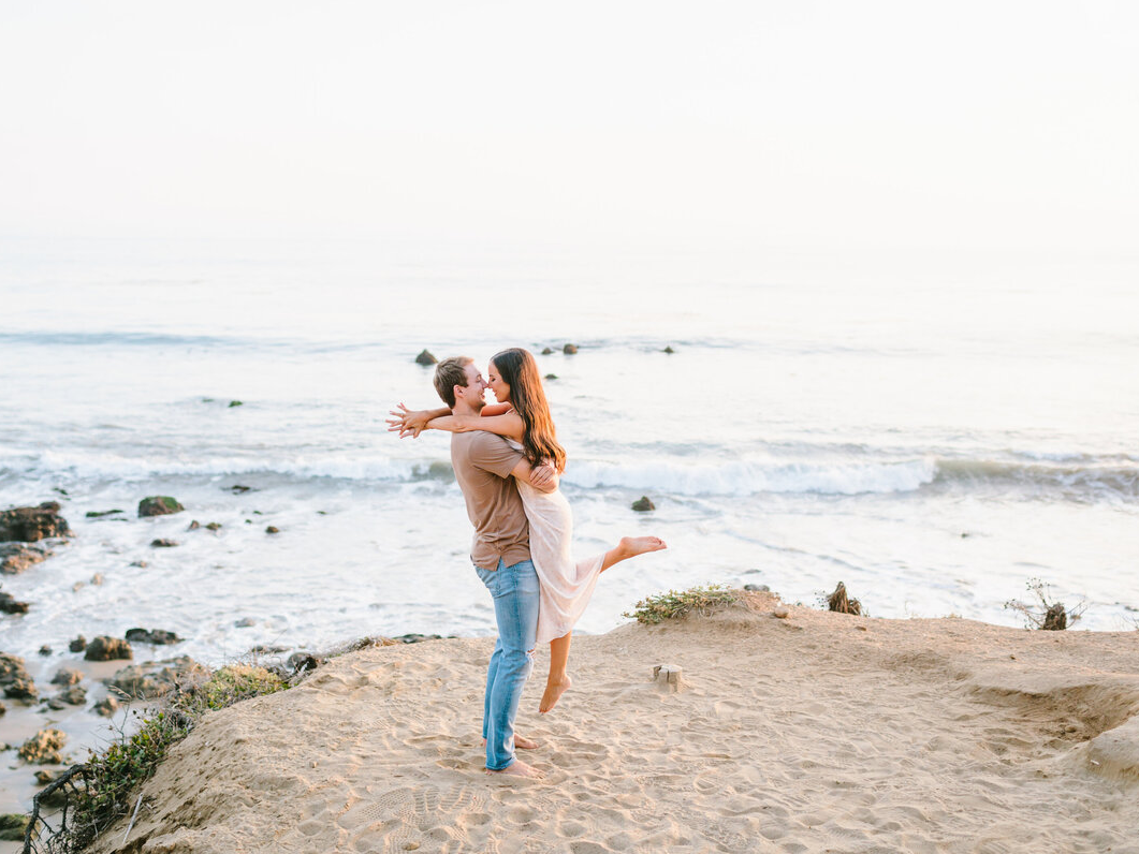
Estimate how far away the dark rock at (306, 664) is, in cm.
694.9
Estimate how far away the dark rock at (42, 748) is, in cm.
667.6
